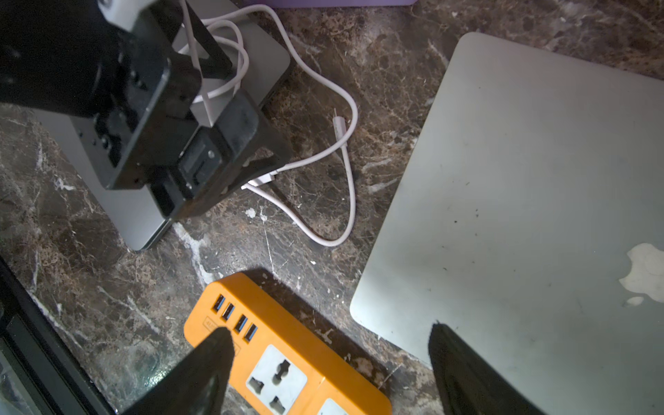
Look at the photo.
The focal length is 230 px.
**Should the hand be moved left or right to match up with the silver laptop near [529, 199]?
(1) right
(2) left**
(1)

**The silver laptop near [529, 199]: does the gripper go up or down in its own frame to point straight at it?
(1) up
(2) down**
(1)

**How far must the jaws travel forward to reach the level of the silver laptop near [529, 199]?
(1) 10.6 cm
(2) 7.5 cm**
(2)

